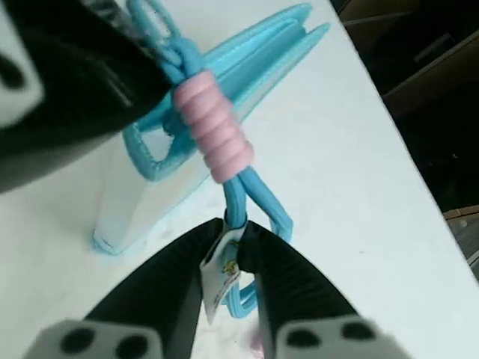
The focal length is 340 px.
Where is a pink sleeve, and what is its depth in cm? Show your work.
Position in the image: (213, 134)
Edges: (189, 79), (237, 172)
Span in pixels = √((237 - 189)² + (172 - 79)²) = 105 px
Physical span ≈ 3.5 cm
Distance = focal length · physical span / span in pixels = 340 · 3.5 / 105 = 11.3 cm
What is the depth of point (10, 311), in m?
0.242
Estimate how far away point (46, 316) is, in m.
0.250
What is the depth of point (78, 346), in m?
0.070
